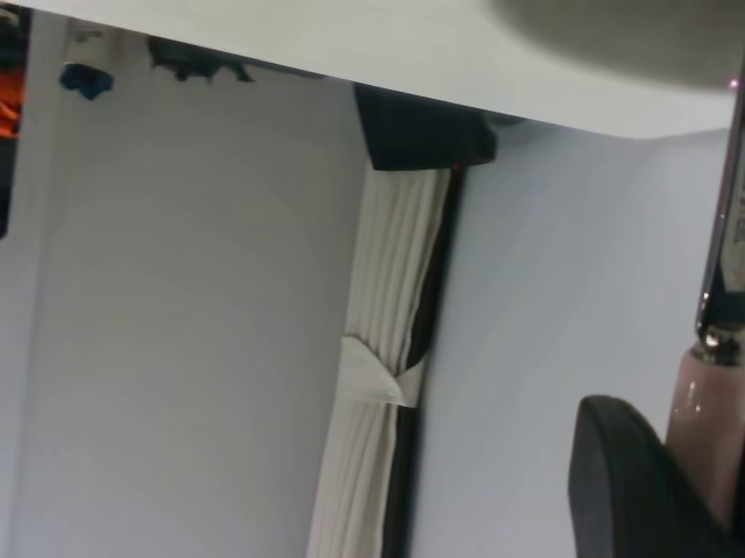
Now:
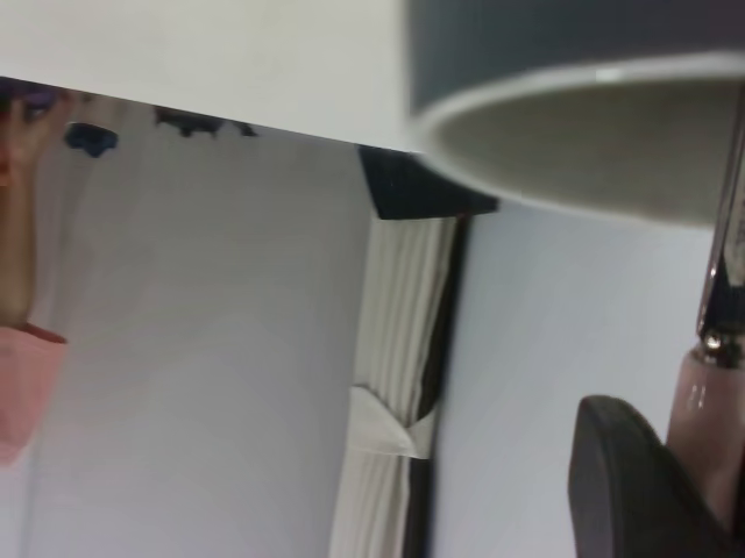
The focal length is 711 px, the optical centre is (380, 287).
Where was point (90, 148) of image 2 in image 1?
[85, 89]
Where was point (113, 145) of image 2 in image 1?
[109, 88]
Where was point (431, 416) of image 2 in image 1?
[419, 367]
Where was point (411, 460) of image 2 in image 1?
[399, 408]
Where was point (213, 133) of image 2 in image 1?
[209, 78]
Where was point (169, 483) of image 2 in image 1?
[161, 425]
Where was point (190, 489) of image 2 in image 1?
[181, 432]
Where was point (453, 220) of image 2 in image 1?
[448, 171]
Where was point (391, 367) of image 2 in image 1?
[382, 318]
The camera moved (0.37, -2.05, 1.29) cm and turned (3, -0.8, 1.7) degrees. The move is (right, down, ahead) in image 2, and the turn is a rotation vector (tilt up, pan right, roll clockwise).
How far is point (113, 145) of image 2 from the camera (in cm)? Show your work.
Same point in image 1: (109, 88)
Lens distortion: small
With the camera's turn undone = (109, 88) rotated by (-3, 0.8, -1.7) degrees = (119, 136)
Disparity in y = 136 - 145 = -9 px, too small to triangulate
Depth: about 135.2 cm
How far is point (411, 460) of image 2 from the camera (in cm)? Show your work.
Same point in image 1: (399, 408)
Lens distortion: small
With the camera's turn undone = (399, 408) rotated by (-3, 0.8, -1.7) degrees = (413, 446)
Disparity in y = 446 - 460 = -14 px
Pixels from centre = 446 - 287 = 159 px
Depth = (focal length * move down - pixels from centre * move ahead) / disparity = (711 * (-2.05) - 159 * 1.29) / (-14) = (-1457.55 - 205.11) / (-14) = -1662.66 / (-14) = 118.8 cm
